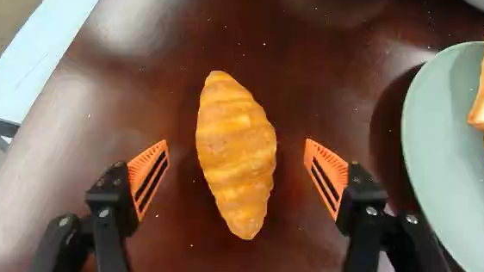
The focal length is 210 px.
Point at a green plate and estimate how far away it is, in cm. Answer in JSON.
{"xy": [436, 133], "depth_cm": 20.0}
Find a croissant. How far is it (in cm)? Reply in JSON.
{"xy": [238, 155], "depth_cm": 15.4}
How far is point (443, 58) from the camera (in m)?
0.216
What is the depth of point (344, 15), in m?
0.246
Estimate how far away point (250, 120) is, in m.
0.163
